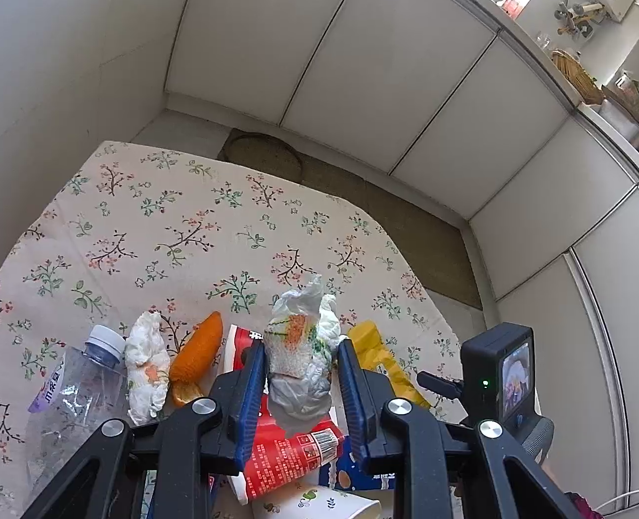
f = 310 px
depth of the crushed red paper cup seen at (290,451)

In this image, the depth of the crushed red paper cup seen at (290,451) is roughly 18.6cm.

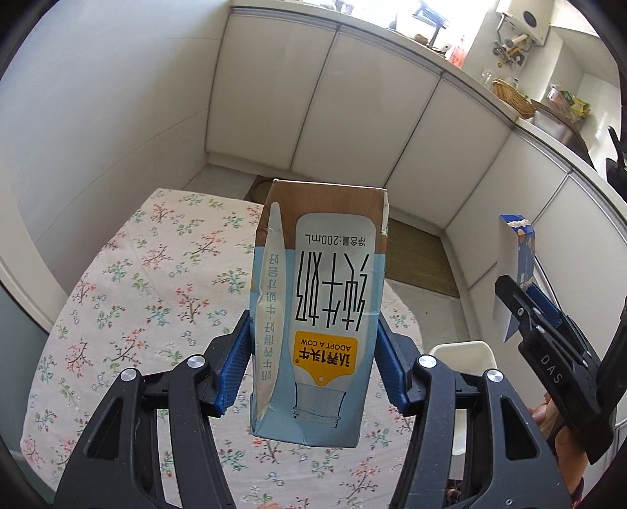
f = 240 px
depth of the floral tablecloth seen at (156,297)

In this image, the depth of the floral tablecloth seen at (156,297) is roughly 30.1cm.

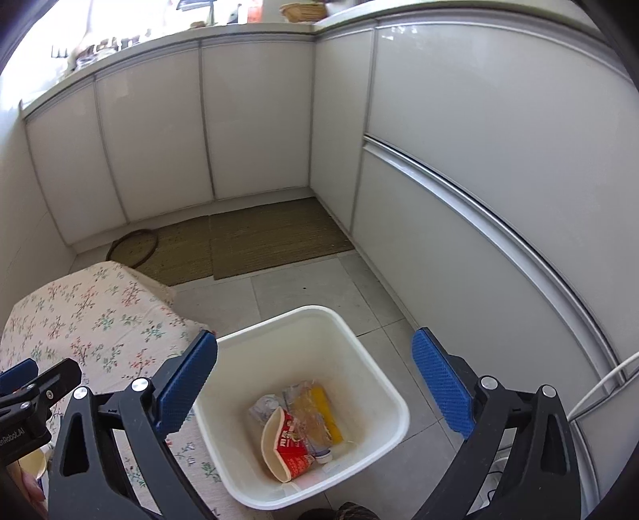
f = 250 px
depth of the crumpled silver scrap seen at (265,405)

In this image, the depth of the crumpled silver scrap seen at (265,405) is roughly 42.2cm.

